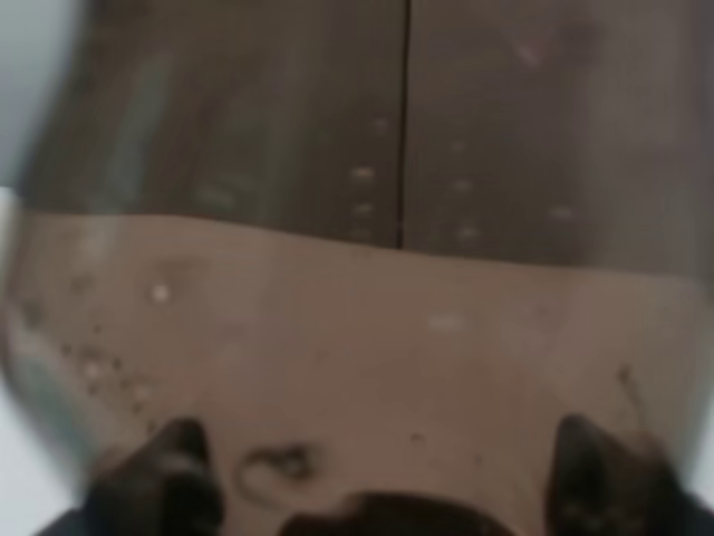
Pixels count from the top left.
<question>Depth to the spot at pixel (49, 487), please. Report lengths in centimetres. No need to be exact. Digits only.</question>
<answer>25</answer>
